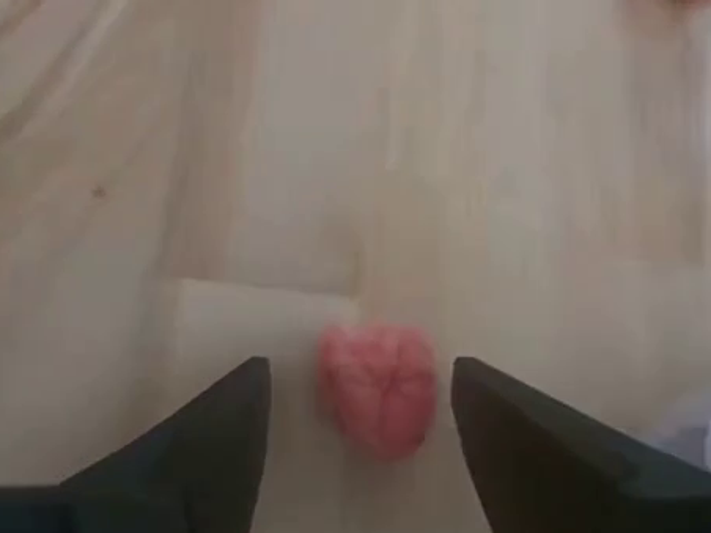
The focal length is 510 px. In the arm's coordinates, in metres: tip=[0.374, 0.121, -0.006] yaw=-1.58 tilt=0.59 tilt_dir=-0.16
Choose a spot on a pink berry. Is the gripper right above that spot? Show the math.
Pink berry: at (378, 387)
Spot straight below the gripper: (369, 373)
Offset right in the picture ≈ 0.002 m
Offset up in the picture ≈ -0.003 m
Picture right, in the arm's axes = (cos(yaw), sin(yaw)) = (cos(-1.58), sin(-1.58)) = (-0.009, -1.000)
Picture up, in the arm's axes = (-sin(yaw), cos(yaw)) = (1.000, -0.009)
Move = offset right * picture right + offset up * picture up = 0.002 * (-0.009, -1.000) + (-0.003) * (1.000, -0.009) = (-0.003, -0.002) m
New position = tip + move = (0.374, 0.121) + (-0.003, -0.002) = (0.371, 0.119) m
Distance to move = sqrt((-0.003)^2 + (-0.002)^2) = 0.004 m
Lined up (within 0.02 m)? 0.004 < 0.02, so yes
